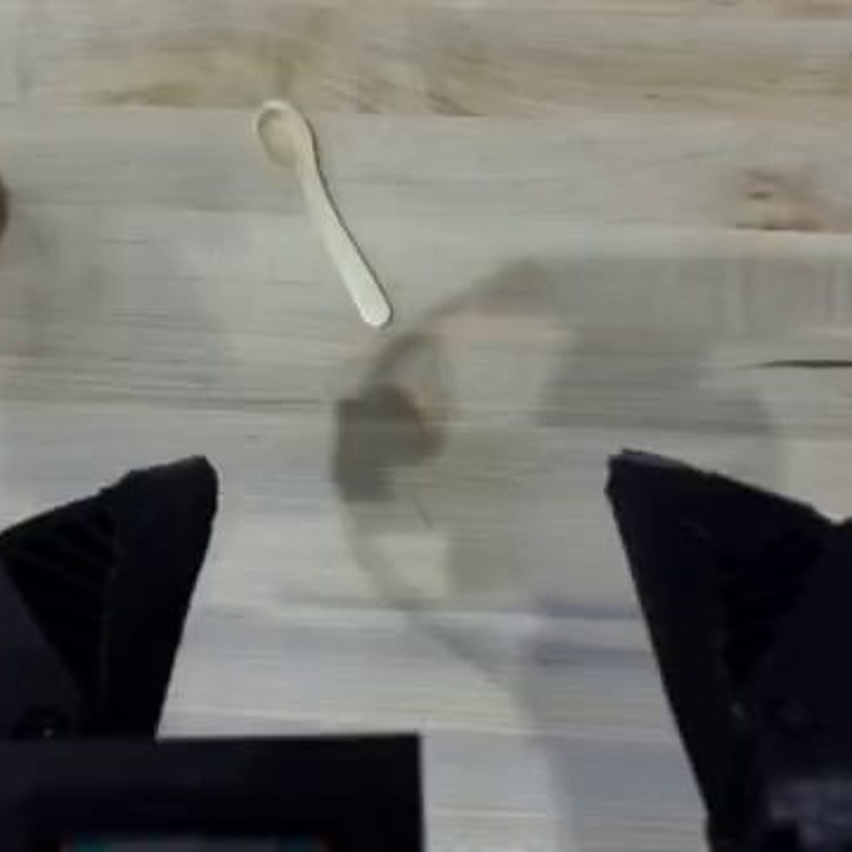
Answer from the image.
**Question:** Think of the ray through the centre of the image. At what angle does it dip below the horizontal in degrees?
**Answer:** 84°

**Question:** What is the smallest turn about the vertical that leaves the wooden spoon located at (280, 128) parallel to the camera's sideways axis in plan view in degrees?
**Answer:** 60°

